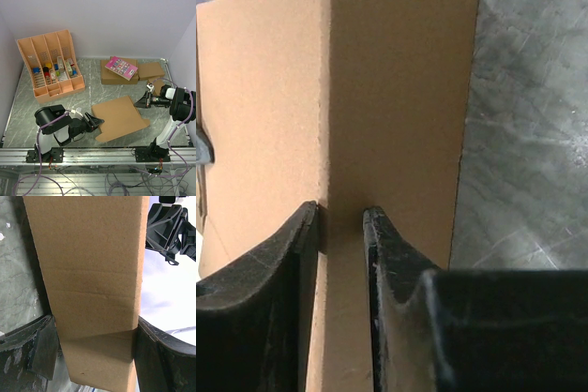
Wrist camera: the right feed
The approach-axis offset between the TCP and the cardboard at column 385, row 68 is 28 mm.
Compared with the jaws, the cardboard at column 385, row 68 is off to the right.
